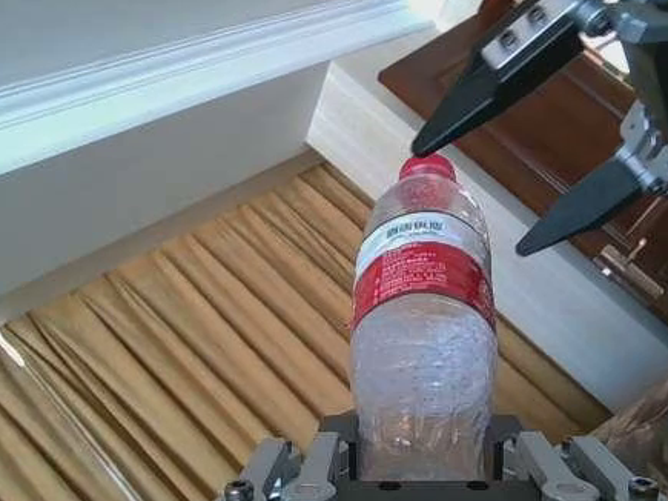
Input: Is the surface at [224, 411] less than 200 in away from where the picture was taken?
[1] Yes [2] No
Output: 1
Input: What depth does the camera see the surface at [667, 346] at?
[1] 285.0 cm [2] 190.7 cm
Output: 2
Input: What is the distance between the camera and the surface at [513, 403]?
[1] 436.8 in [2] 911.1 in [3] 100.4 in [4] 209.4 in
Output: 3
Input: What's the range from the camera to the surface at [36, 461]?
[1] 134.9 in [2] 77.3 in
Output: 2
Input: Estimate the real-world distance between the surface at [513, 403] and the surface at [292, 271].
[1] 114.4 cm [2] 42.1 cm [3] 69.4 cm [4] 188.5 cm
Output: 1
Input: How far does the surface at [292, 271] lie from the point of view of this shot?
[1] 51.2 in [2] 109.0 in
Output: 2
